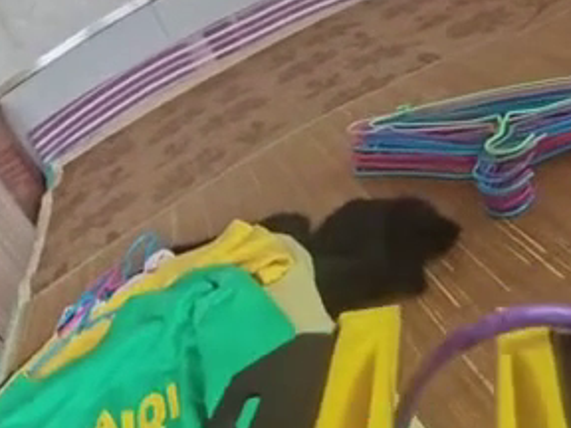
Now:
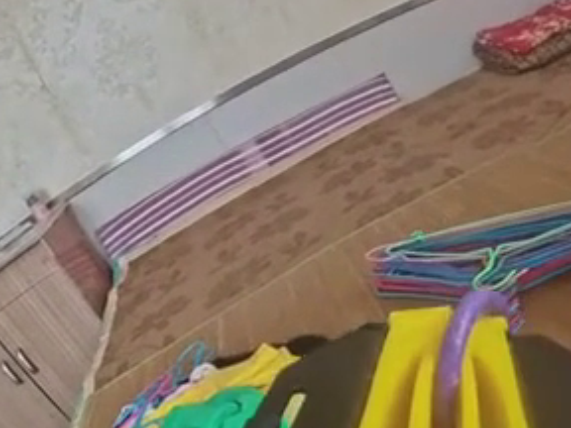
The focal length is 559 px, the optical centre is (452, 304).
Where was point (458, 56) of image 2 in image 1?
out of view
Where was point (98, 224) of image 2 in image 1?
[30, 126]
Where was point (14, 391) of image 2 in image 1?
out of view
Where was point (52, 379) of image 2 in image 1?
out of view
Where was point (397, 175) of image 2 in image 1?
[363, 63]
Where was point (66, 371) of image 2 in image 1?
out of view
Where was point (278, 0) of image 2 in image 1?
out of view
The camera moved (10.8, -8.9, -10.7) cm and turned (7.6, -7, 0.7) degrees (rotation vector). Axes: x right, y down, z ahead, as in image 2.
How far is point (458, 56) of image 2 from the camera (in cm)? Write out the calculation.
In image 1: out of view, so can't triangulate
Depth ≈ 263.5 cm
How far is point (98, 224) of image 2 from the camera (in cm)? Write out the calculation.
In image 1: (30, 126)
Lens distortion: too large to triangulate
Depth ≈ 228.5 cm
